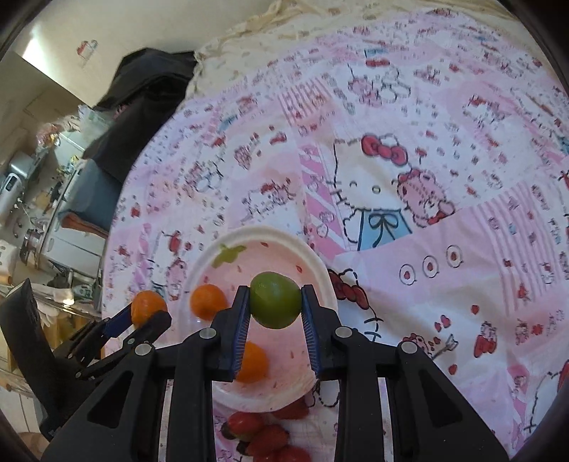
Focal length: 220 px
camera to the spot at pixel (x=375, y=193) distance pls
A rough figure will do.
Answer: Estimated at 8 inches.
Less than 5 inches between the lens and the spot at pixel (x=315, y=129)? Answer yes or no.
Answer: no
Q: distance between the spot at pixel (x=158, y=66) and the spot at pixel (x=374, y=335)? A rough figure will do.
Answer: Approximately 49 inches.
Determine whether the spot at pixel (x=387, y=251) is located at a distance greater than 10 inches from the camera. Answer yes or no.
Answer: no
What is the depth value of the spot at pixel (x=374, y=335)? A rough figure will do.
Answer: Somewhere near 6 inches.
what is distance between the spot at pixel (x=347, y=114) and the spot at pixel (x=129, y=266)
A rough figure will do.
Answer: It's about 17 inches.
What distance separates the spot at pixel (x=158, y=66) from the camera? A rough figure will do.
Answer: About 28 inches from the camera.
